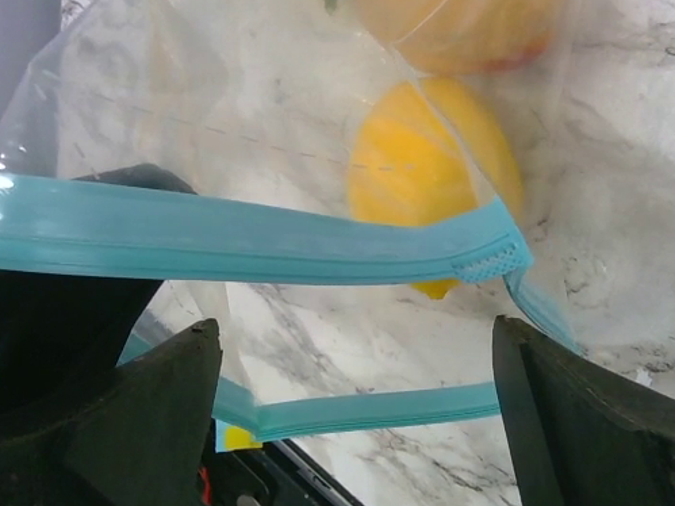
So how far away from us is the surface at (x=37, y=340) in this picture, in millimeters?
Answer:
99 mm
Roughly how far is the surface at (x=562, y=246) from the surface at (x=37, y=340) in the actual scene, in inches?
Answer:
7.6 in
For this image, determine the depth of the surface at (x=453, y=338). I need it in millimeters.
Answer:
264 mm
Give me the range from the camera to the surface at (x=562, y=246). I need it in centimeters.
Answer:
22.0 cm
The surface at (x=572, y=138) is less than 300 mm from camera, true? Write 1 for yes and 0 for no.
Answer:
1
